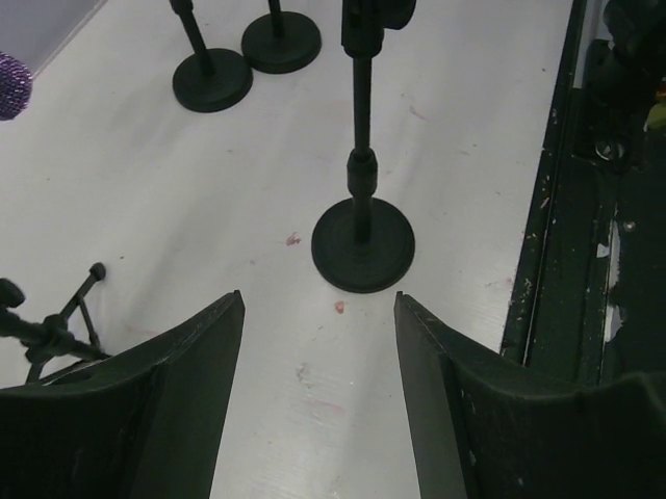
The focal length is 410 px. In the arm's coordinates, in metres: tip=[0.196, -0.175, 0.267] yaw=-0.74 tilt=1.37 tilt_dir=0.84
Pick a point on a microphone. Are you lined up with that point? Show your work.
Microphone: at (17, 87)
Going straight down, the gripper lands at: (353, 404)
Error right in the picture ≈ -0.167 m
Error up in the picture ≈ 0.131 m
Picture right, in the arm's axes = (cos(yaw), sin(yaw)) = (cos(-0.74), sin(-0.74)) = (0.738, -0.674)
Picture up, in the arm's axes = (-sin(yaw), cos(yaw)) = (0.674, 0.738)
Move = error right * picture right + error up * picture up = -0.167 * (0.738, -0.674) + 0.131 * (0.674, 0.738) = (-0.035, 0.209) m
Target = tip + move = (0.196, -0.175) + (-0.035, 0.209) = (0.161, 0.034) m
Distance to move = sqrt((-0.035)^2 + 0.209^2) = 0.212 m
Lined up (within 0.02 m)? 0.212 >= 0.02, so no
